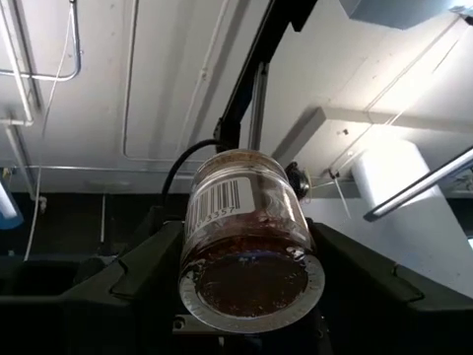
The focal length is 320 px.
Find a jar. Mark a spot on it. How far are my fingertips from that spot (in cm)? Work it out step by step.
Where the fingertips would meet: at (245, 236), depth: about 11.0 cm
Jar: at (250, 269), depth: about 8.4 cm
Forward = object depth - fingertip depth = 8.4 - 11.0 = -2.6 cm
Right of the fingertips: about -0.1 cm
Down from the fingertips: about 0.4 cm
Total distance = sqrt(forward^2 + right^2 + down^2) = sqrt((-2.6)^2 + (-0.1)^2 + 0.4^2) = 2.6 cm
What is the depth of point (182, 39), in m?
2.01
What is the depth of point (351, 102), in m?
2.84
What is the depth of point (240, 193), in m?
0.10
